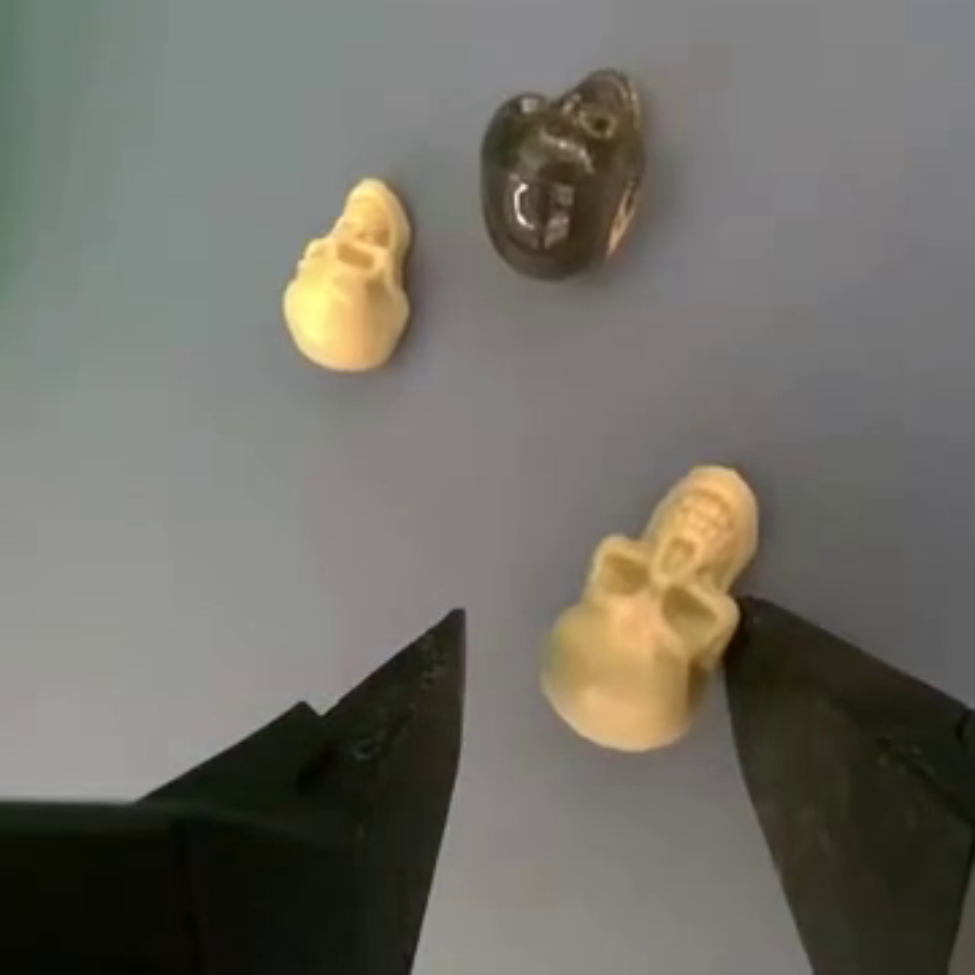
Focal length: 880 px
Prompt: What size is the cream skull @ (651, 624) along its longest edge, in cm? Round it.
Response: approximately 3 cm

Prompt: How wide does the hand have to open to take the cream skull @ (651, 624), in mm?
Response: approximately 16 mm

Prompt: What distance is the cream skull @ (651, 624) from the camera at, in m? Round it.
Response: approximately 0.09 m

